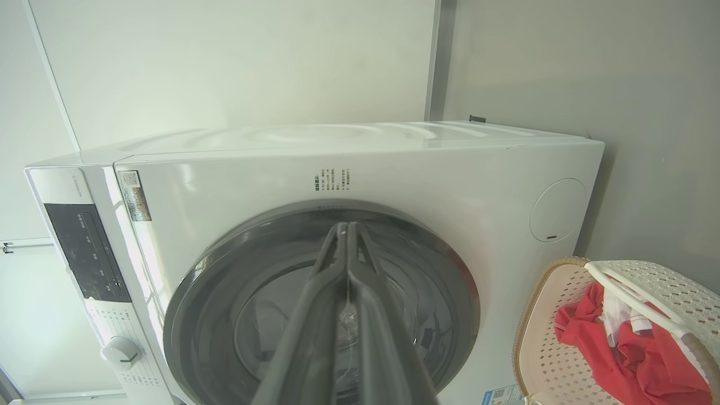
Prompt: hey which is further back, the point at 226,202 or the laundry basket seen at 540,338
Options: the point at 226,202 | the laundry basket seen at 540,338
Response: the laundry basket seen at 540,338

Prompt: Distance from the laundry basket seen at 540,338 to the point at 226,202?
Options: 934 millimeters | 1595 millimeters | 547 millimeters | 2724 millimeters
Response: 547 millimeters

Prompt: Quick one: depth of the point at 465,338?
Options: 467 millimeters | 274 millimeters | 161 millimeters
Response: 467 millimeters

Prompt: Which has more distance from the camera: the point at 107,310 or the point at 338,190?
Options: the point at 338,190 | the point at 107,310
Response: the point at 107,310

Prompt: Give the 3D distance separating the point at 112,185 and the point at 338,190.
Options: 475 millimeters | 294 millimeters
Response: 294 millimeters

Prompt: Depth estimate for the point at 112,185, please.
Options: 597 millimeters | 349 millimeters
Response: 349 millimeters

